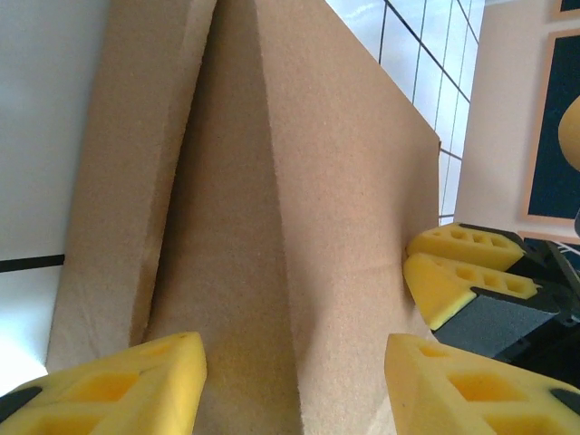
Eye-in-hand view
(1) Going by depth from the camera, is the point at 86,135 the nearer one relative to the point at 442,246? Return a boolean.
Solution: true
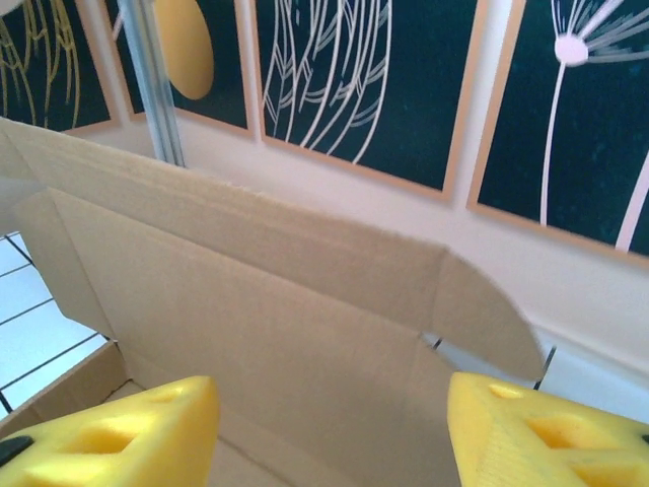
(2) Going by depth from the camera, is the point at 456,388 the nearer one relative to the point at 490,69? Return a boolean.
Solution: true
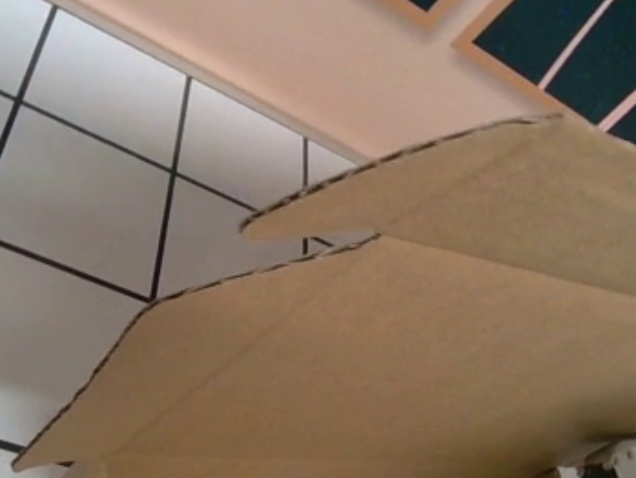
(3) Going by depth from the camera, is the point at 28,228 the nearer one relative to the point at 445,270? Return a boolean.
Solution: false
